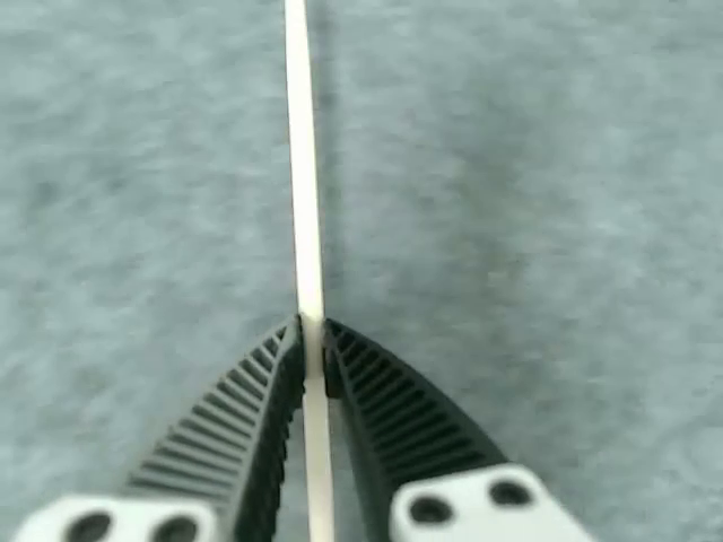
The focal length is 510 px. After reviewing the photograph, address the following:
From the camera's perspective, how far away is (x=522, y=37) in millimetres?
150

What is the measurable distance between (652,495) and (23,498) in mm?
178

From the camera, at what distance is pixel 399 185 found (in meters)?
0.142

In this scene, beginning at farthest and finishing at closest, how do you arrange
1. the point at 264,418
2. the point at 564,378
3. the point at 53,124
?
the point at 564,378
the point at 53,124
the point at 264,418

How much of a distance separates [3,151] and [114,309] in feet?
0.146

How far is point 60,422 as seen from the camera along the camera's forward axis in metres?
0.123

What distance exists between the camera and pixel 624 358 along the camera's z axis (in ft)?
0.521

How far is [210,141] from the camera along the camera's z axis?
13.0cm

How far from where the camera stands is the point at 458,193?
0.478ft

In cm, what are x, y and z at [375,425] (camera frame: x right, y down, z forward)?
(0.3, 2.9, 9.5)

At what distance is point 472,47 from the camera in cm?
14.6

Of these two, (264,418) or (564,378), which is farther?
(564,378)

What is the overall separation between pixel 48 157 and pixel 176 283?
0.137 feet

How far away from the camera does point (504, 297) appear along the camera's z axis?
14.9 cm

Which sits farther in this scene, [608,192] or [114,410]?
[608,192]

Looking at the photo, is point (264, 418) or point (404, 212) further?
point (404, 212)

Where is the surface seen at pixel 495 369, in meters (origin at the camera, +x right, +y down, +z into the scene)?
(0.039, 0.029, 0.149)

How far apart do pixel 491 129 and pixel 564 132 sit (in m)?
0.023

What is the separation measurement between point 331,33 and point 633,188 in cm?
10.2

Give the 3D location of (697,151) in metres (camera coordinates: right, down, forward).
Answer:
(0.108, -0.039, 0.164)

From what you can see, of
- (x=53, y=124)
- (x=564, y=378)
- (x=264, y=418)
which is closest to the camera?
(x=264, y=418)

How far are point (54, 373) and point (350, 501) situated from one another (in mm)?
81

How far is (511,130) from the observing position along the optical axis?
0.490 ft
